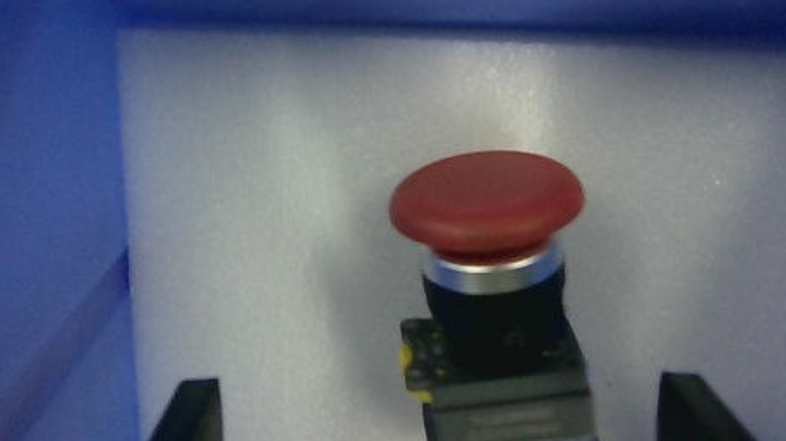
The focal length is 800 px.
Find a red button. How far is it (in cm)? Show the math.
Location: (483, 208)
Endpoints: (390, 207), (580, 207)
Size in the image = 580 - 390 = 190 px
Actual size ≈ 4.0 cm
Distance = focal length × actual size / size in the image = 800 × 4.0 / 190 = 16.8 cm
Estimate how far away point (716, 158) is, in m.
0.18
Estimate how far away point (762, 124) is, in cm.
17.8
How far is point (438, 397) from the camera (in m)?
0.16
